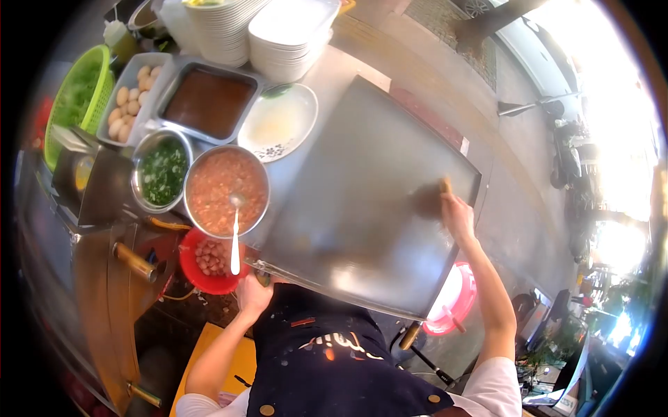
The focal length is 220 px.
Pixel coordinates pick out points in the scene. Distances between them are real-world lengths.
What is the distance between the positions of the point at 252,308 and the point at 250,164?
0.304m

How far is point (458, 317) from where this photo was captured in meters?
0.788

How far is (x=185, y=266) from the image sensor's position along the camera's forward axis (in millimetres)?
821

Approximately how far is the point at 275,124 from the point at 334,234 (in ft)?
1.077

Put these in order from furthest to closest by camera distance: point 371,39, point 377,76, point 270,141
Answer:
point 371,39, point 377,76, point 270,141

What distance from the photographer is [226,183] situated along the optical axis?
368mm

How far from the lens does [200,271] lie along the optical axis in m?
0.916

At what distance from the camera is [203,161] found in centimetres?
34.8

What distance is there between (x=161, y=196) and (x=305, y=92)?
42.2 cm

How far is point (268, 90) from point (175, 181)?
1.016 ft

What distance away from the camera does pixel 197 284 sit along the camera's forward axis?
81.3 centimetres

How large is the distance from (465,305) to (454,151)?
70.3 centimetres

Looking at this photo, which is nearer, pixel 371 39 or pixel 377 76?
pixel 377 76

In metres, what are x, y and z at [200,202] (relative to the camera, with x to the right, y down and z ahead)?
(-0.272, -0.020, 0.353)

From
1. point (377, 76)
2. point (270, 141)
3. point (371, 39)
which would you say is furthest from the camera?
point (371, 39)

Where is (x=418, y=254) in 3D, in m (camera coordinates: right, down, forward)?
(0.241, 0.129, 0.628)

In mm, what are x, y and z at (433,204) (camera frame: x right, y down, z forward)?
(289, -26, 624)

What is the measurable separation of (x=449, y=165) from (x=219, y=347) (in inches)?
30.87

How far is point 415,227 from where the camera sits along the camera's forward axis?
2.057ft

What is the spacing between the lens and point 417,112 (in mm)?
573

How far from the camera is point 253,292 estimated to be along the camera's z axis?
42.4 centimetres
